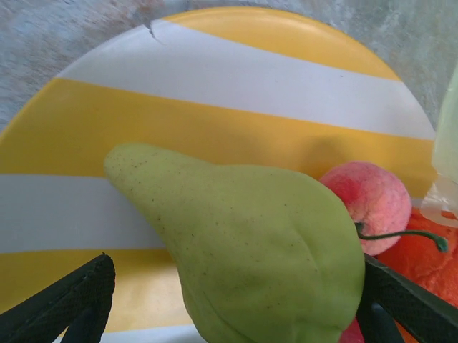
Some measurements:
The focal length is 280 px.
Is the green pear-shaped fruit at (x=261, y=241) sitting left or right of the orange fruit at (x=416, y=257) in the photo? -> Left.
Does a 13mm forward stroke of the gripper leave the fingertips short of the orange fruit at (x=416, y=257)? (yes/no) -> Yes.
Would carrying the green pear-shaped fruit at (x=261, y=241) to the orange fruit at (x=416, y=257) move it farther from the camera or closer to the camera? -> Farther.
